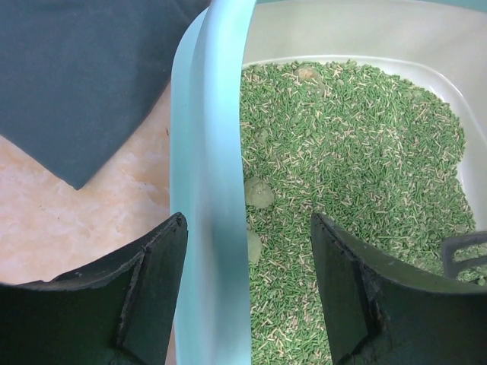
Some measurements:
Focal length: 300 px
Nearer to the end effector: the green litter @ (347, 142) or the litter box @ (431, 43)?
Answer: The green litter
